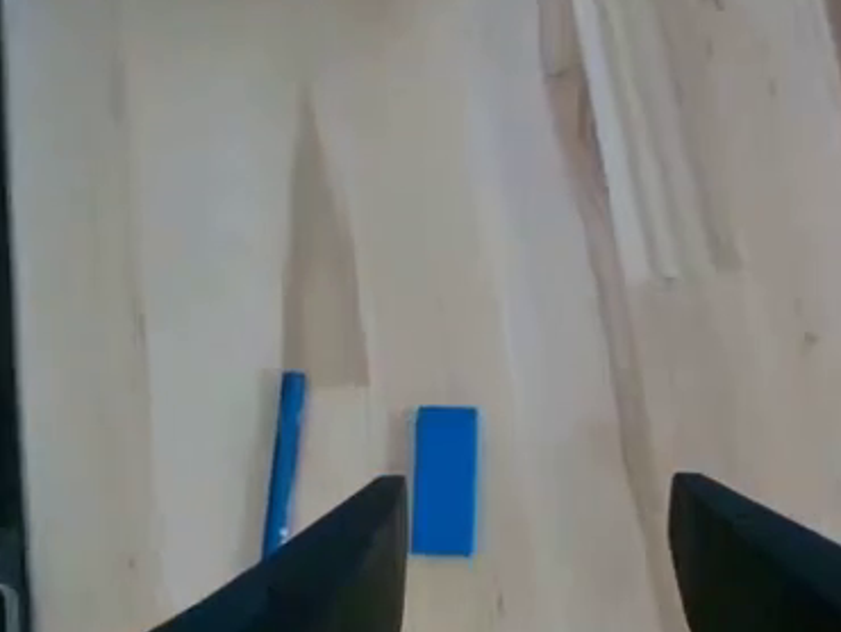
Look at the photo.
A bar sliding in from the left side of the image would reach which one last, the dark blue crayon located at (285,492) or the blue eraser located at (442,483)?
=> The blue eraser.
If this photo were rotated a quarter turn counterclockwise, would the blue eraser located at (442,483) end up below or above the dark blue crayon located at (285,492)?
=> Above.
